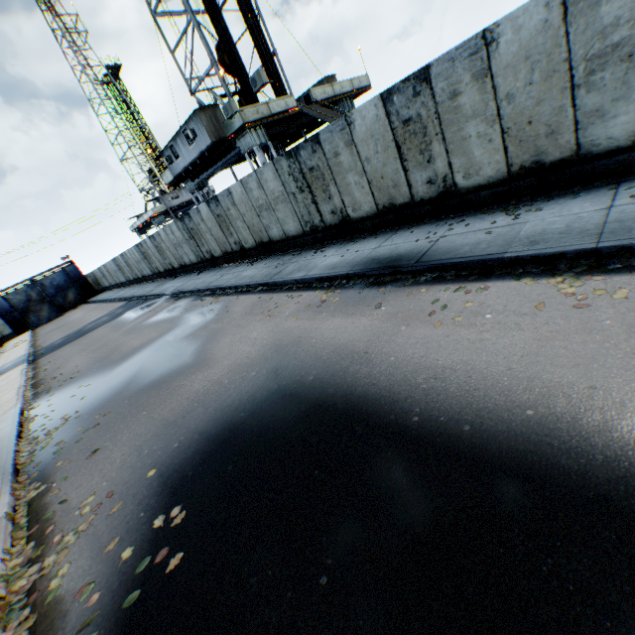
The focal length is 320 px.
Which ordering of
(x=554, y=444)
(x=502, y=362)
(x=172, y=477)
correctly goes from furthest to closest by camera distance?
(x=172, y=477) > (x=502, y=362) > (x=554, y=444)

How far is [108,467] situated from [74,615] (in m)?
2.39

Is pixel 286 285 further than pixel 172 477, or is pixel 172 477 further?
pixel 286 285

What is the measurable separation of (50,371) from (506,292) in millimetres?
17901

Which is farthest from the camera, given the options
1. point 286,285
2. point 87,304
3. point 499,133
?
point 87,304

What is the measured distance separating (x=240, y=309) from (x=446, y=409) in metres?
7.79

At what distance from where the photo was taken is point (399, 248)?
802 cm

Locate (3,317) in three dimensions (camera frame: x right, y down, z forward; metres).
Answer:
(-42.31, 0.07, 42.78)

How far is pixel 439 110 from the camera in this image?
7.39 m

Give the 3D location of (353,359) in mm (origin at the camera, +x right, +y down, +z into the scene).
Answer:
(566, 659, 4965)

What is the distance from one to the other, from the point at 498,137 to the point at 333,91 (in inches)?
787

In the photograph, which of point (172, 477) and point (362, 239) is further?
point (362, 239)

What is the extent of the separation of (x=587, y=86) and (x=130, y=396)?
37.0 ft

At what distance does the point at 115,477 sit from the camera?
4.92 metres

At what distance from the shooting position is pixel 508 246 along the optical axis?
5.61 m

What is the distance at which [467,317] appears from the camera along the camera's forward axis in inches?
184

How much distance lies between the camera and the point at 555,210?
607 centimetres

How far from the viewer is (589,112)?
588 cm

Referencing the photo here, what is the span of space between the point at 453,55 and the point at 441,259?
436 centimetres

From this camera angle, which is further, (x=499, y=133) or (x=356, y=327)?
(x=499, y=133)

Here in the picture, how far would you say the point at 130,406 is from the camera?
7.08 m

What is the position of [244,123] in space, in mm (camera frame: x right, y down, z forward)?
(-4152, -11045, 18078)

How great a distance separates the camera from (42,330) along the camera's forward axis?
122 ft
